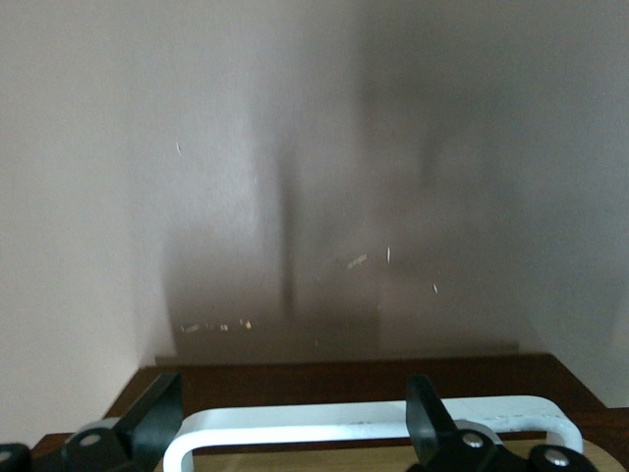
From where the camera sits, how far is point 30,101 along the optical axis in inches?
9.88

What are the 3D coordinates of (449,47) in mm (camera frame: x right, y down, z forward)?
(86, -125, 245)

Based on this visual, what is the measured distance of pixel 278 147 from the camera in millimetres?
262

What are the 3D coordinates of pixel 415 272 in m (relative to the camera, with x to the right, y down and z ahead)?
(0.075, 0.025, 0.292)

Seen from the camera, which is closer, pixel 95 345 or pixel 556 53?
pixel 556 53

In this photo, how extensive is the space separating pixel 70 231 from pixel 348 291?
0.21 metres

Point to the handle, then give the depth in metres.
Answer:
[364, 422], 0.158 metres

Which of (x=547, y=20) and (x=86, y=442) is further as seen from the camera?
(x=547, y=20)

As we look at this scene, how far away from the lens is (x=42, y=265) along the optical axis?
28.6 cm

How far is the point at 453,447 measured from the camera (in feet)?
0.33

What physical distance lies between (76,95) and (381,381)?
0.29m

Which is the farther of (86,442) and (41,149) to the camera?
(41,149)

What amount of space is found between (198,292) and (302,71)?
0.18 metres

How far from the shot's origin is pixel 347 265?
289 mm

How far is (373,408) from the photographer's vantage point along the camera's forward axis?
0.17m

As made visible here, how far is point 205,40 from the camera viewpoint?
0.24 metres

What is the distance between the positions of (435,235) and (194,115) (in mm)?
191

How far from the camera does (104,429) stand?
0.11m
